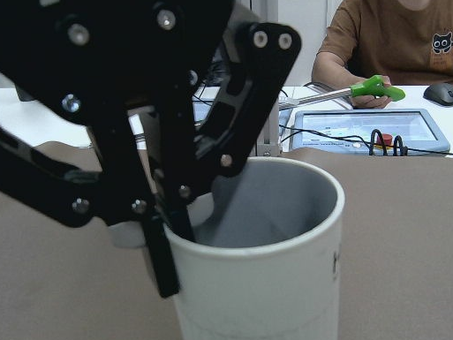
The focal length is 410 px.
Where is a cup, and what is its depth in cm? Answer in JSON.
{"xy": [257, 298], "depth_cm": 16.6}
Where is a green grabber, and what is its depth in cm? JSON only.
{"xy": [373, 86], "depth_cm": 97.5}
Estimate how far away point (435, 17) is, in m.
1.27
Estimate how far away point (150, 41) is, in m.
0.14
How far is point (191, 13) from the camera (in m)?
0.14
